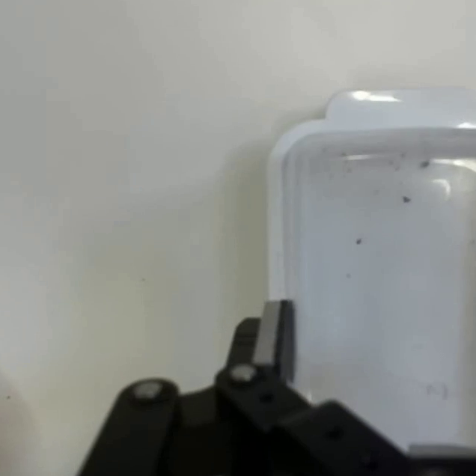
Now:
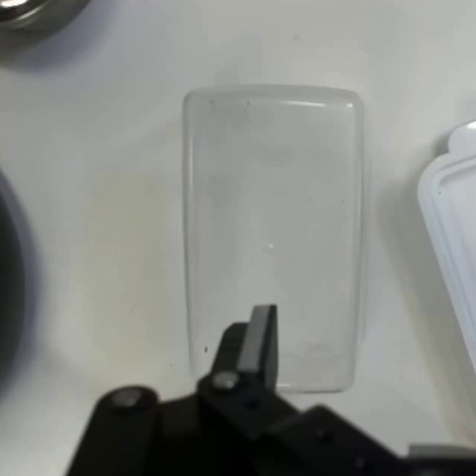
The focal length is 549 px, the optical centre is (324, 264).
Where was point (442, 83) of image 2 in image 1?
[353, 46]
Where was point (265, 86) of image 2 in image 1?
out of view
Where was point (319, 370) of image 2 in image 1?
[86, 353]
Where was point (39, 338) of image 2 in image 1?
out of view
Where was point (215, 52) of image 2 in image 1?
out of view
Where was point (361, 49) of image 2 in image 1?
out of view
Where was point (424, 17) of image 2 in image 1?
out of view
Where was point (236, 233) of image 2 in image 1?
[41, 140]
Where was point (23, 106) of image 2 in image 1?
out of view
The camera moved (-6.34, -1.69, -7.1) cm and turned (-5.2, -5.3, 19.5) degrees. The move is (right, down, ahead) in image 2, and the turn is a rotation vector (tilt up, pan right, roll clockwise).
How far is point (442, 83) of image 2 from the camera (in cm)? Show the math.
In image 1: (353, 46)
Lens distortion: small
With the camera's turn undone = (353, 46) rotated by (5.2, 5.3, -19.5) degrees = (319, -20)
Shift in x = 319 - 442 = -123 px
Pixels from centre = 319 - 324 = -5 px
Depth = (focal length * move right - pixels from centre * move ahead) / shift = (549 * (-6.34) - (-5) * (-7.1)) / (-123) = (-3480.66 - 35.5) / (-123) = -3516.16 / (-123) = 28.6 cm
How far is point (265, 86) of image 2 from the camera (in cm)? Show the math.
In image 1: out of view, so can't triangulate
Depth: about 29.6 cm
